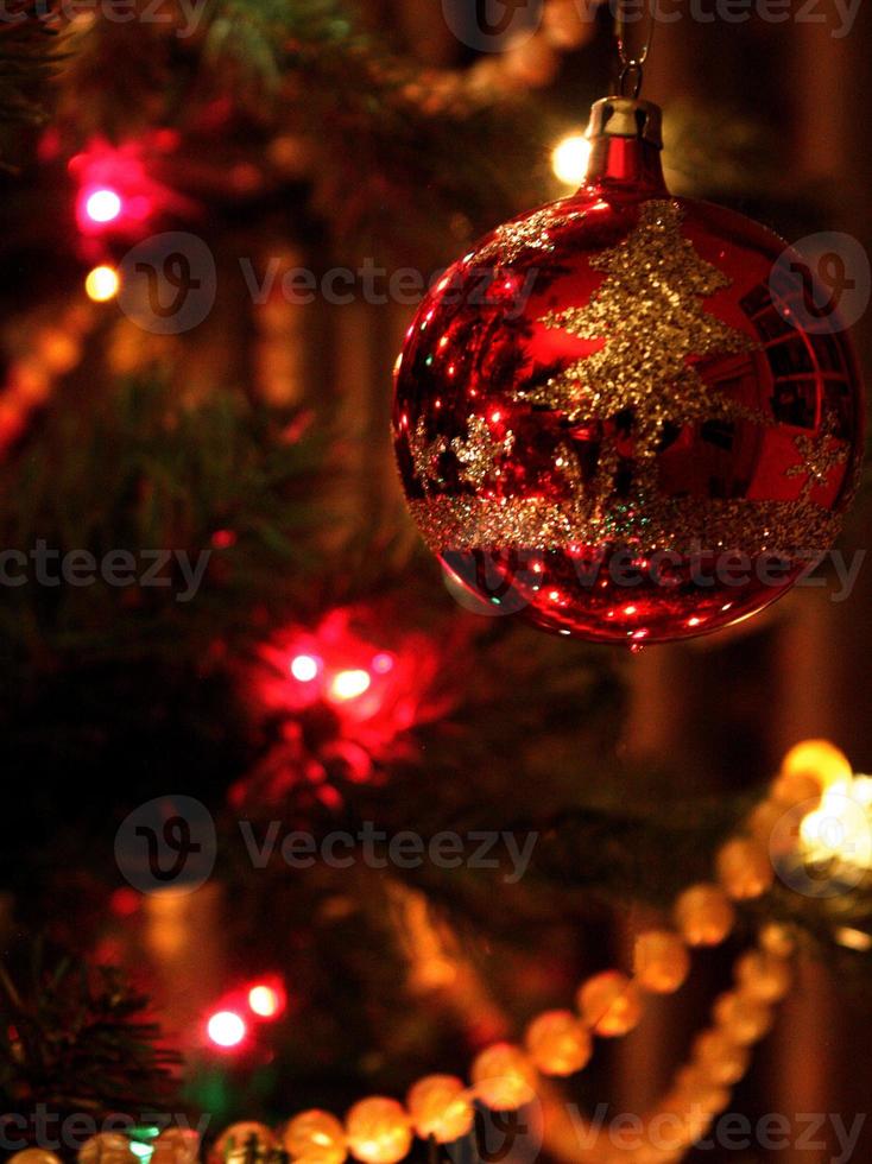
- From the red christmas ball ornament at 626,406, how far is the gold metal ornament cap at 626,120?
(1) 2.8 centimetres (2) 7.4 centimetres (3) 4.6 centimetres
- (3)
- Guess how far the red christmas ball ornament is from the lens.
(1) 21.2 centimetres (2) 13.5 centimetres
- (1)
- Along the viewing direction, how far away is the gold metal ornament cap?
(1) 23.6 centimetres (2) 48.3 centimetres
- (1)
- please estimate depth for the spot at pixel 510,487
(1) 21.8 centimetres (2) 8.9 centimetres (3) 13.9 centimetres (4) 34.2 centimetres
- (1)
